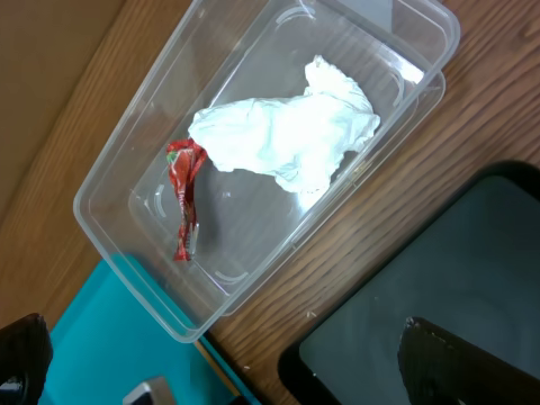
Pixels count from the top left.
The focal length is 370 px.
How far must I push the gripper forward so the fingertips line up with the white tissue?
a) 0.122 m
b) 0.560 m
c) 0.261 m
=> c) 0.261 m
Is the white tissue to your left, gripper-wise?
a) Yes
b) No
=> b) No
